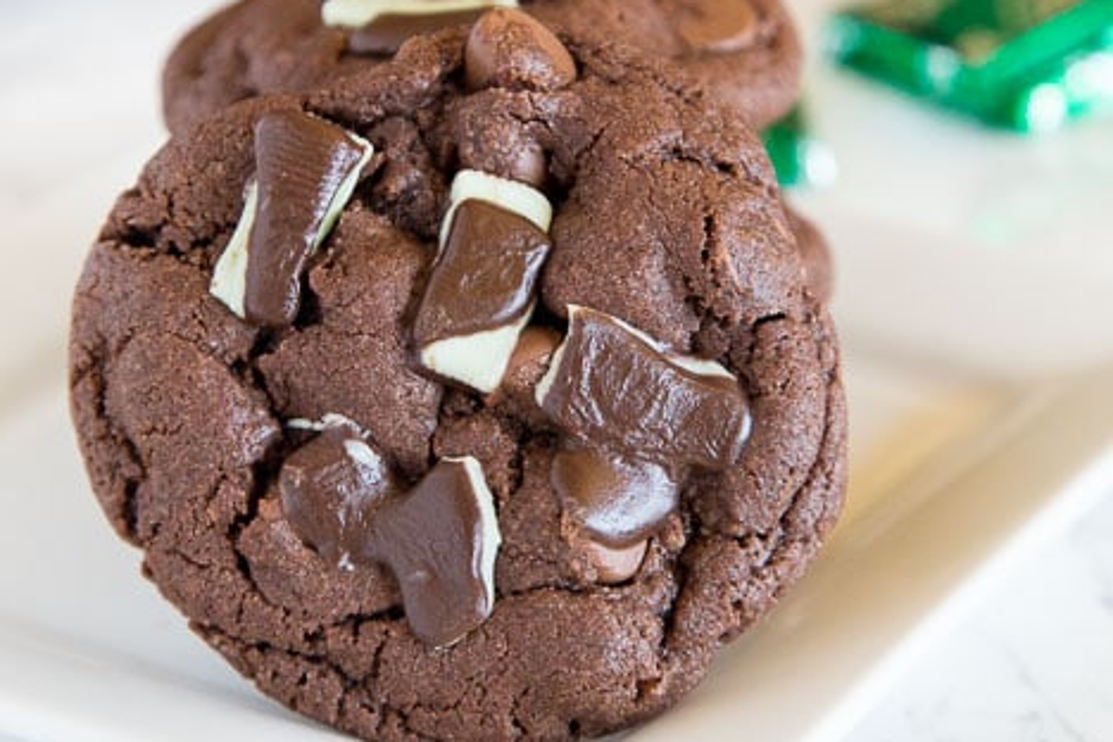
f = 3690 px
What depth would a depth sensor at the camera report for the chocolate cookie seen at (464,391)? Answer: That's 37.1cm.
